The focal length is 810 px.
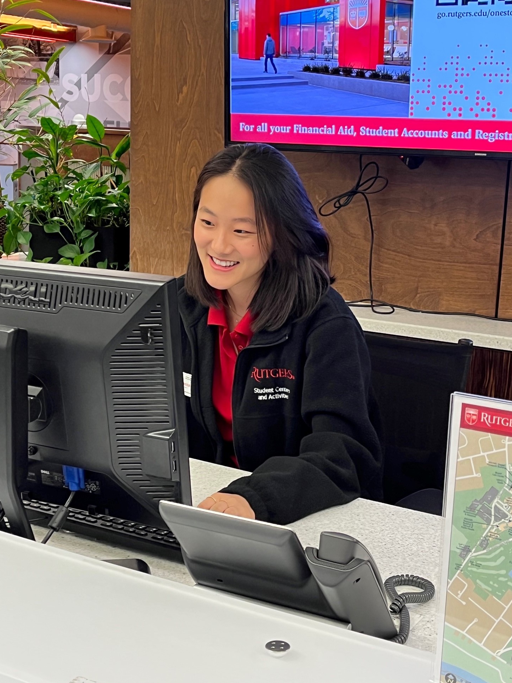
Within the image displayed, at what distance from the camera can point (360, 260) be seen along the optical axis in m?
2.70

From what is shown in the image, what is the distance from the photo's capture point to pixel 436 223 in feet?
8.38

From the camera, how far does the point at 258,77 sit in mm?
2627

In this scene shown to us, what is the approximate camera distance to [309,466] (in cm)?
127

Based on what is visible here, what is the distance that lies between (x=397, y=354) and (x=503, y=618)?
1.01 meters

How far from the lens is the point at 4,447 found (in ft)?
3.29

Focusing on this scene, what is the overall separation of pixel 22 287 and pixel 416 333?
1.51 metres

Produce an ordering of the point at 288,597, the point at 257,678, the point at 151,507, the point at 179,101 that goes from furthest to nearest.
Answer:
the point at 179,101 → the point at 151,507 → the point at 288,597 → the point at 257,678

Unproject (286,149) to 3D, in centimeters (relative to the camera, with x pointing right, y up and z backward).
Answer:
(10, 62, -261)

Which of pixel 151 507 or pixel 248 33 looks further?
pixel 248 33

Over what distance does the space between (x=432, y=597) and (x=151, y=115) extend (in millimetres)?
2312

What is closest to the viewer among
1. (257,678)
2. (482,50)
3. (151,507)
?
(257,678)

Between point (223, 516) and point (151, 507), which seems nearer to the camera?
point (223, 516)

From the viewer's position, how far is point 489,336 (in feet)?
7.37

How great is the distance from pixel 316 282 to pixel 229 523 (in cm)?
83

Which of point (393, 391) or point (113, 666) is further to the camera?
point (393, 391)

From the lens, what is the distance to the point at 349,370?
57.7 inches

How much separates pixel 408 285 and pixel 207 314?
115 cm

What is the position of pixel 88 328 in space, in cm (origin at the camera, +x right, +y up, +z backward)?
(-20, 2, -100)

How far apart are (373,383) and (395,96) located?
109cm

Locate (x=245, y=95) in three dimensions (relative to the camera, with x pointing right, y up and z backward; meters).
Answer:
(-0.03, 0.80, -2.67)

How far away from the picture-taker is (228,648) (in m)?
0.79

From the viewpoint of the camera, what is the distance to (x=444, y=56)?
2.30 metres
